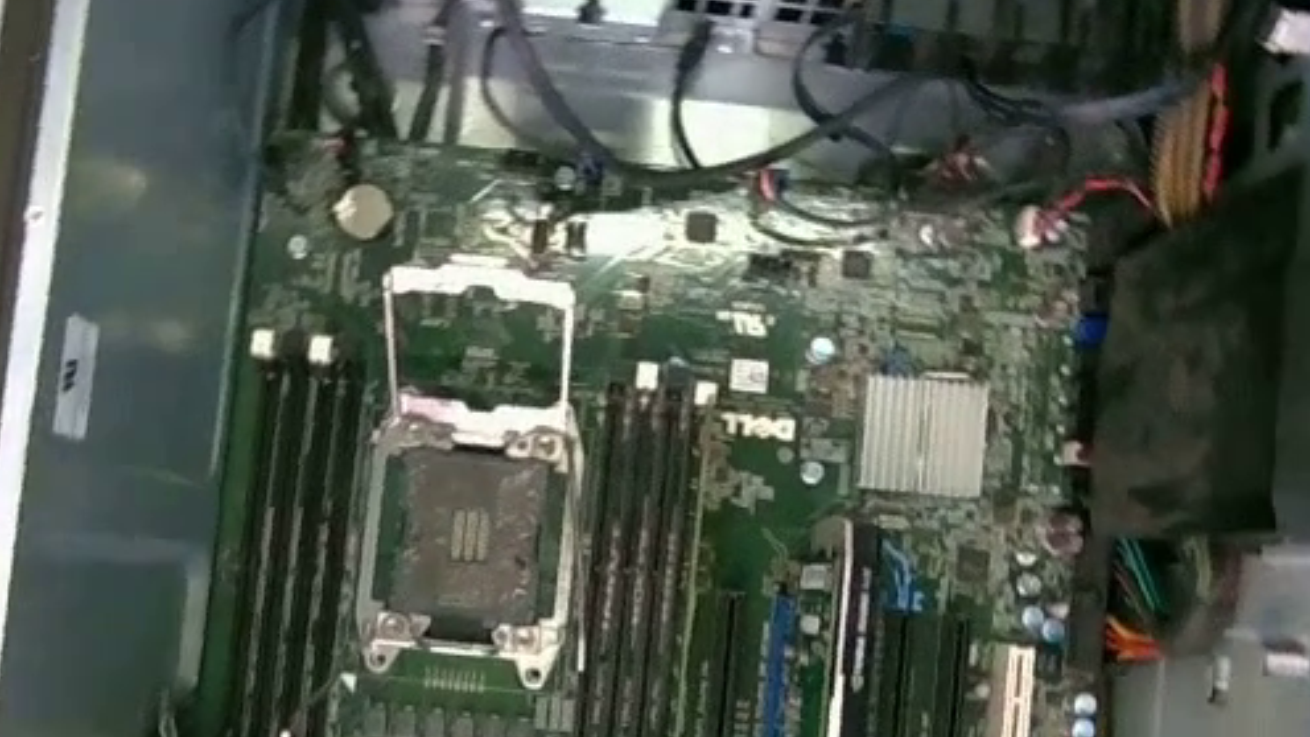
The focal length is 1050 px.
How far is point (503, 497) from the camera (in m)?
0.377
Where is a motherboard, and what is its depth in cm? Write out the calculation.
Pixel: (632, 495)
Opposite edges: (217, 570), (1068, 629)
Apparent size = sqrt((1068 - 217)^2 + (629 - 570)^2) = 853 px
Physical size: about 30.5 cm
Distance from the camera = focal length * physical size / apparent size = 1050 * 30.5 / 853 = 37.5 cm
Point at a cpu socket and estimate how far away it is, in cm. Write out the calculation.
Pixel: (468, 548)
Opposite edges: (460, 653), (493, 266)
Apparent size = sqrt((493 - 460)^2 + (653 - 266)^2) = 388 px
Physical size: about 13.6 cm
Distance from the camera = focal length * physical size / apparent size = 1050 * 13.6 / 388 = 36.8 cm
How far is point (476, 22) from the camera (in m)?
0.402
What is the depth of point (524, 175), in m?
0.386
